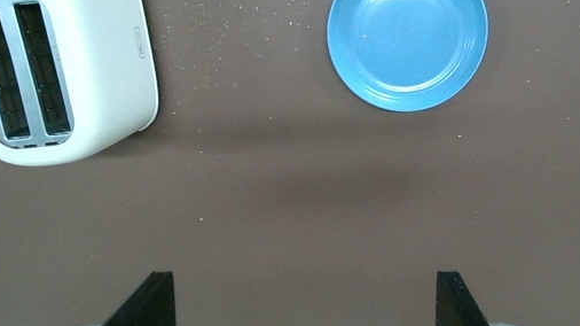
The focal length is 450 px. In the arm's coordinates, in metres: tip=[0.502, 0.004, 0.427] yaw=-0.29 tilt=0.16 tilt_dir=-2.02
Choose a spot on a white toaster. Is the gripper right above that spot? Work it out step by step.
White toaster: at (60, 70)
Going straight down, the gripper lands at: (335, 78)
Gap right in the picture ≈ -0.258 m
Gap up in the picture ≈ 0.041 m
Picture right, in the arm's axes = (cos(yaw), sin(yaw)) = (cos(-0.29), sin(-0.29)) = (0.958, -0.286)
Picture up, in the arm's axes = (-sin(yaw), cos(yaw)) = (0.286, 0.958)
Move = gap right · picture right + gap up · picture up = -0.258 · (0.958, -0.286) + 0.041 · (0.286, 0.958) = (-0.235, 0.113) m
Target = tip + move = (0.502, 0.004) + (-0.235, 0.113) = (0.267, 0.117) m
Distance to move = √((-0.235)² + 0.113²) = 0.261 m
Lined up (within 0.02 m)? 0.261 ≥ 0.02, so no
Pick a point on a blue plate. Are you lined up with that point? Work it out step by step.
Blue plate: at (408, 28)
Going straight down, the gripper lands at: (335, 78)
Gap right in the picture ≈ 0.093 m
Gap up in the picture ≈ 0.064 m
Picture right, in the arm's axes = (cos(yaw), sin(yaw)) = (cos(-0.29), sin(-0.29)) = (0.958, -0.286)
Picture up, in the arm's axes = (-sin(yaw), cos(yaw)) = (0.286, 0.958)
Move = gap right · picture right + gap up · picture up = 0.093 · (0.958, -0.286) + 0.064 · (0.286, 0.958) = (0.107, 0.035) m
Target = tip + move = (0.502, 0.004) + (0.107, 0.035) = (0.609, 0.039) m
Distance to move = √(0.107² + 0.035²) = 0.113 m
Lined up (within 0.02 m)? 0.113 ≥ 0.02, so no
